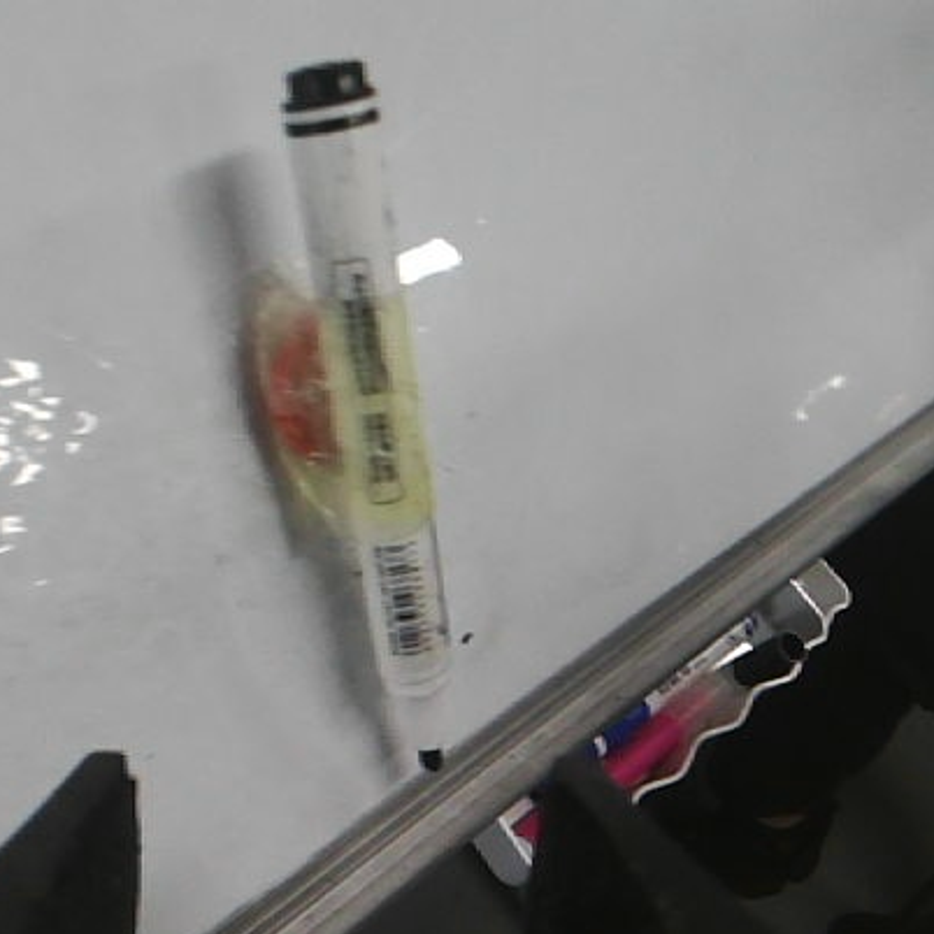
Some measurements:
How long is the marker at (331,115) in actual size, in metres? 0.136 m
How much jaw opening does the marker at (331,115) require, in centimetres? 1.5 cm
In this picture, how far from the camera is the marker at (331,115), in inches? 7.3 in
